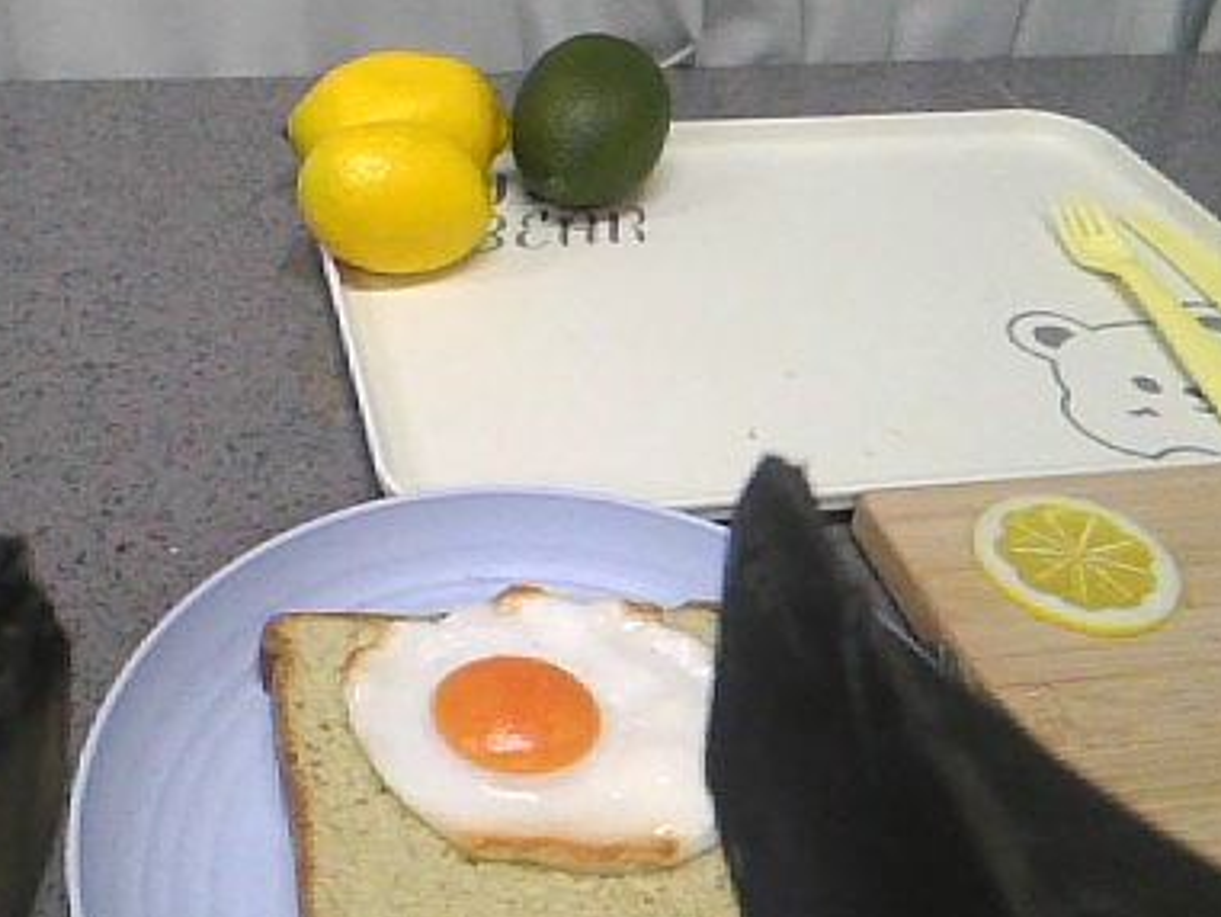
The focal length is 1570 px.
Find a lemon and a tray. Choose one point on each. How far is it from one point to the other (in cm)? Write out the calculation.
Lemon: at (395, 197), depth: about 58.2 cm
Tray: at (844, 296), depth: about 62.1 cm
Gap in the image plane: about 18.0 cm
Depth gap = 62.1 - 58.2 = 3.9 cm
Straight-line distance = sqrt(gap in the image plane^2 + depth gap^2) = sqrt(18.0^2 + 3.9^2) = 18.4 cm
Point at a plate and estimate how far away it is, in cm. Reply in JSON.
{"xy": [181, 838], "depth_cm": 37.4}
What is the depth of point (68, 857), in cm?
34.3
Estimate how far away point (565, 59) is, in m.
0.653
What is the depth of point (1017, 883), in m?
0.076
